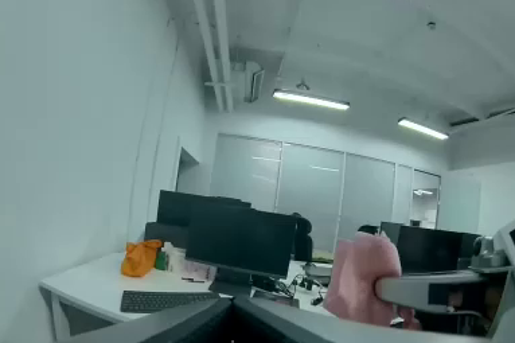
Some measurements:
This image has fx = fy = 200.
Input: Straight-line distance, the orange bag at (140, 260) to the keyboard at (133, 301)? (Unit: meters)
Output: 0.300
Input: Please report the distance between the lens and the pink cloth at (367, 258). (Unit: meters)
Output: 0.183
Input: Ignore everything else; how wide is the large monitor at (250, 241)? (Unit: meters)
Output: 0.327
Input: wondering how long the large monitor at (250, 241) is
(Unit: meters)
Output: 0.525
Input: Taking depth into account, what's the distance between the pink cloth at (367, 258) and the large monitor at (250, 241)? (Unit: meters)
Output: 0.837
